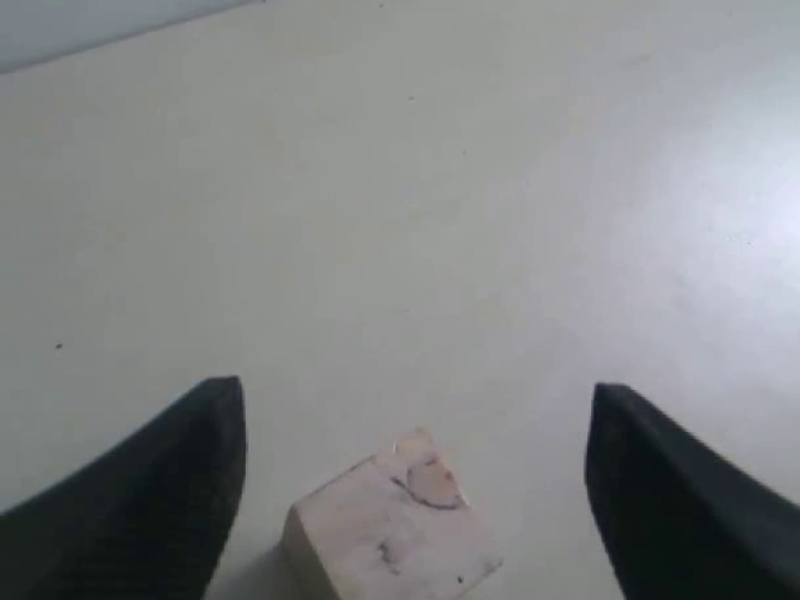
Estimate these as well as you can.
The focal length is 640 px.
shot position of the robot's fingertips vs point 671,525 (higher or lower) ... higher
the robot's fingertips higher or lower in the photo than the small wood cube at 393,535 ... higher
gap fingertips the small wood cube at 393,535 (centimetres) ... 4.3
